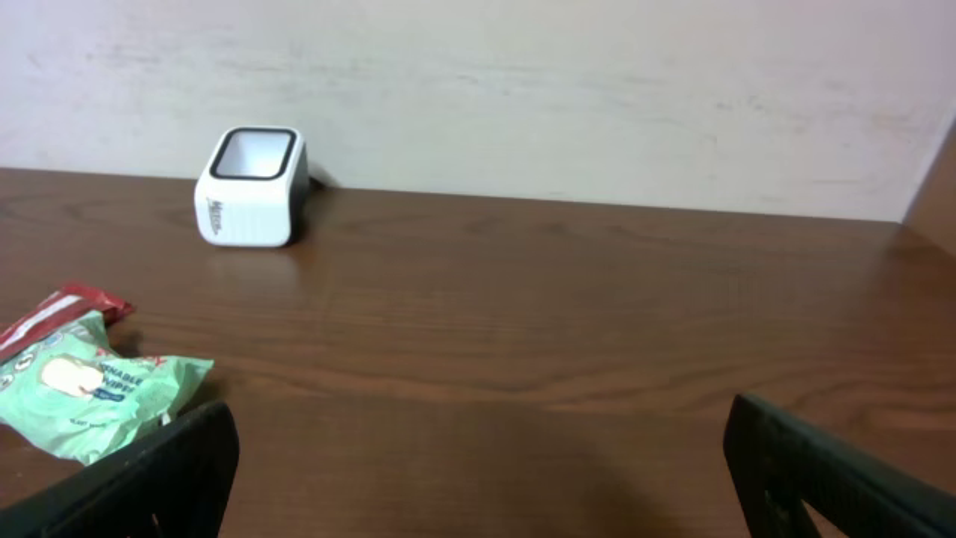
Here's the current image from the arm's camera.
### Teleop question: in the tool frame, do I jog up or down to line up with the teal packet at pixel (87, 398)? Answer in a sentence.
To aim directly at the teal packet at pixel (87, 398), the end effector must shift, in its own frame, down.

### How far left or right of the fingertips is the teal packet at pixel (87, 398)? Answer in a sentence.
Measured left/right from the fingertips, the teal packet at pixel (87, 398) sits 207 mm left.

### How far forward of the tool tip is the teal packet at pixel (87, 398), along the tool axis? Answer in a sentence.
Moving straight along its axis, the tool tip reaches the level of the teal packet at pixel (87, 398) after 131 mm.

